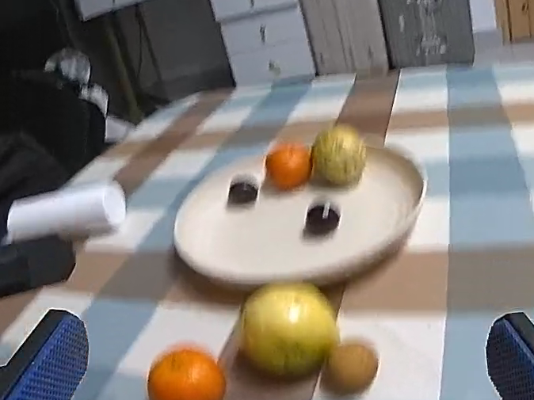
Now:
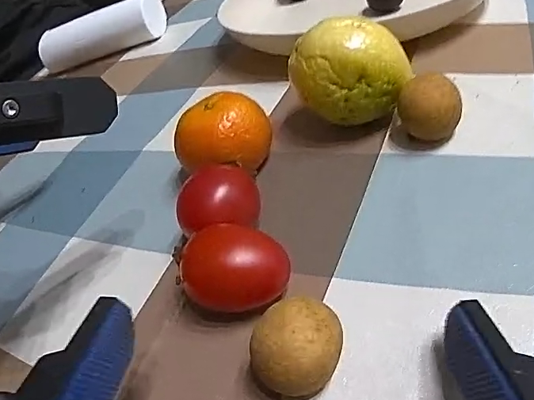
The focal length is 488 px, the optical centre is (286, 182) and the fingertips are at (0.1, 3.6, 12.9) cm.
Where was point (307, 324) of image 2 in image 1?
out of view
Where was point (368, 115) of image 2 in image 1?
[303, 368]
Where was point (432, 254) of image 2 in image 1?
out of view
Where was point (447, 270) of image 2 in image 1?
out of view
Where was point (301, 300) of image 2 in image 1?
out of view
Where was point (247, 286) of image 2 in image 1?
out of view
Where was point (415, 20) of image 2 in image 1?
[347, 263]
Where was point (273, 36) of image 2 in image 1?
[224, 272]
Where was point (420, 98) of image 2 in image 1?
[344, 365]
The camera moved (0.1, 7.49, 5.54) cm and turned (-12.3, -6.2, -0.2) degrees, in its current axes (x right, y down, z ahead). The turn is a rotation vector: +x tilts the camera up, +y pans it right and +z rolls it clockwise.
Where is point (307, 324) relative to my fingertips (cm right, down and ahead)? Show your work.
Same point in image 1: out of view, so can't triangulate
Estimated depth ≈ 12.5 cm
Right of the camera = (x - centre x) * depth / focal length = (307 - 286) * 12.5 / 488 = 0.5 cm
Down from the camera = (y - centre y) * depth / focal length = (324 - 182) * 12.5 / 488 = 3.6 cm
Offset = (right, down, depth) - fingertips = (0.5, 3.6, 12.5) - (0.1, 3.6, 12.9) = (0.4, 0.0, -0.4) cm
Between the fingers? yes
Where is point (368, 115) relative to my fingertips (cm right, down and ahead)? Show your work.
Same point in image 1: (303, 368)
Lens distortion: too large to triangulate
Estimated depth ≈ 20.8 cm
Right of the camera = (x - centre x) * depth / focal length = (368 - 286) * 20.8 / 488 = 3.5 cm
Down from the camera = (y - centre y) * depth / focal length = (115 - 182) * 20.8 / 488 = -2.9 cm
Offset = (right, down, depth) - fingertips = (3.5, -2.9, 20.8) - (0.1, 3.6, 12.9) = (3.4, -6.5, 7.9) cm
Between the fingers? no
